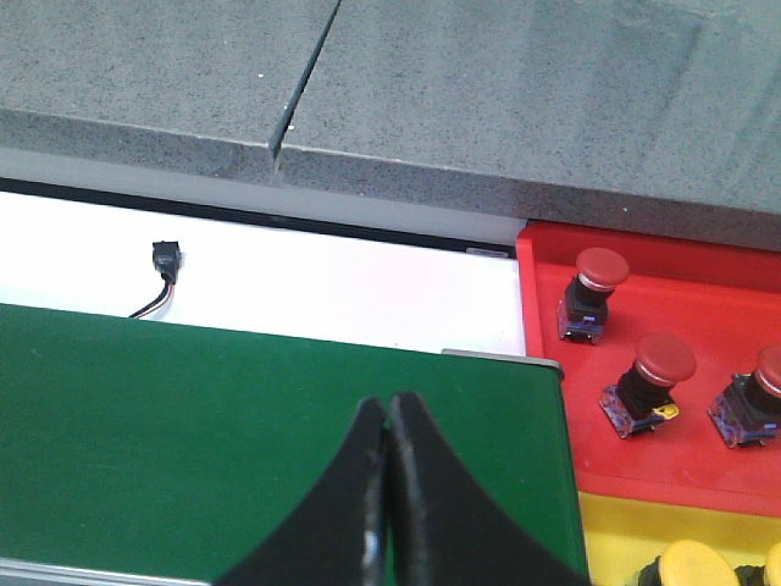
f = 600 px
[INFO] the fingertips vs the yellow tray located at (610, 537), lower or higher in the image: higher
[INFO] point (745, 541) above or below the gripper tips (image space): below
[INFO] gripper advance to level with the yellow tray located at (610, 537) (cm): 20.1
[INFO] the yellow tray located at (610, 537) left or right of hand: right
